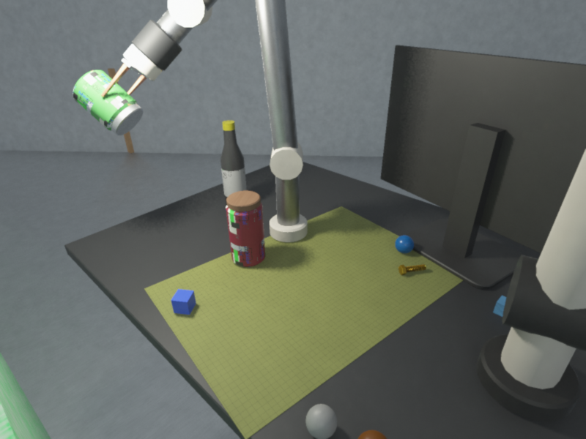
The depth at the bottle seen at (231, 162) is 0.938 m.
Along the camera's viewing axis, pixel (559, 132) is 0.602 m out.
The distance between the lens and the monitor seen at (483, 151) is 0.689 m.
Relative to the camera, the jar seen at (108, 107) sits at a depth of 0.720 m.
Between pixel (396, 314) and pixel (148, 267), the one more in the foreground is pixel (396, 314).
The distance between the lens and pixel (279, 159) is 0.774 m.
